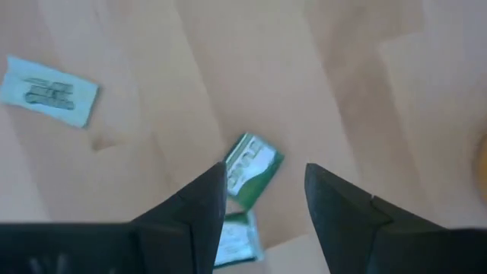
How far do the fingertips need to slide left or right to match up with the green-and-white Truvia sachet at (254, 159)? Answer: Should be 0.2cm left.
How far ahead along the tool axis is the green-and-white Truvia sachet at (254, 159) from the TCP? Answer: Roughly 7.4cm ahead of the tips.
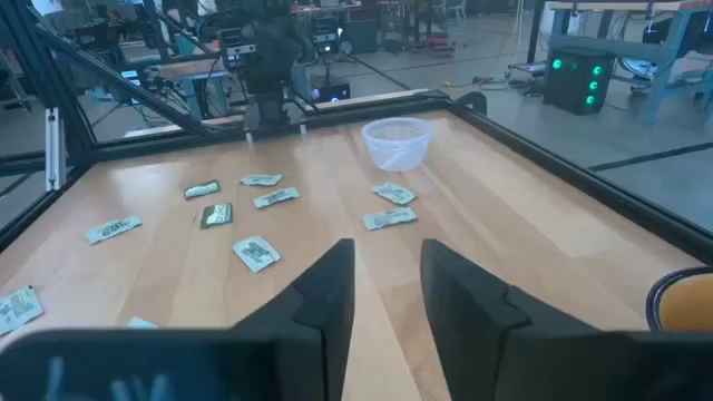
How far do the fingertips need to slide left or right to match up with the green-and-white sachet at (402, 215)? Answer: Should be 4.4cm right.
How far ahead along the tool axis is the green-and-white sachet at (402, 215) from the TCP? Answer: Roughly 30.4cm ahead of the tips.
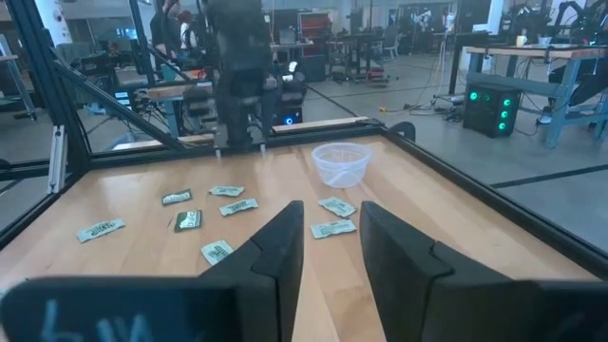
How far do the fingertips need to slide left or right to match up with the green-and-white sachet at (338, 227)? Answer: Should be 3.9cm right.
How far ahead along the tool axis is the green-and-white sachet at (338, 227) from the TCP? Answer: Roughly 28.7cm ahead of the tips.
